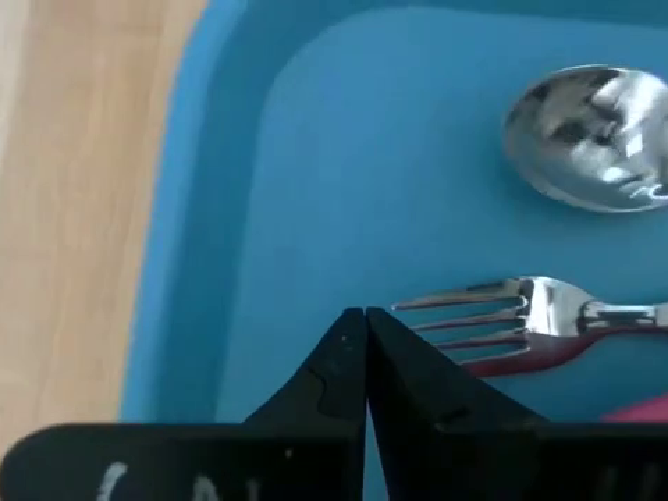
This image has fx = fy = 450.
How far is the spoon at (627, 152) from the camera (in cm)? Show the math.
Actual size ≈ 4.0 cm
Edges: (607, 212), (653, 76)
Size in the image = √((653 − 607)² + (212 − 76)²) = 144 px
Distance from the camera = focal length × actual size ÷ size in the image = 450 × 4.0 ÷ 144 = 12.5 cm
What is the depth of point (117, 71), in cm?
15.0
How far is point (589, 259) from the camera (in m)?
0.135
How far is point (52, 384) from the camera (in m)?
0.147
